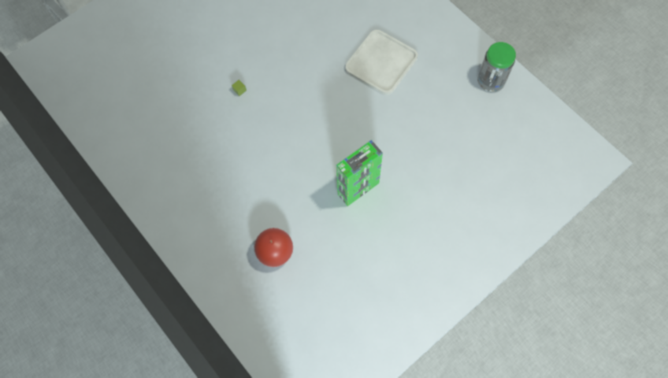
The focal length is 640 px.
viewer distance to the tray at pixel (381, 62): 1.5 m
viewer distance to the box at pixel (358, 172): 1.2 m
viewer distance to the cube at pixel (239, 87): 1.5 m
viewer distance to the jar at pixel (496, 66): 1.4 m
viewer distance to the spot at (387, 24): 1.5 m
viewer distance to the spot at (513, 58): 1.4 m
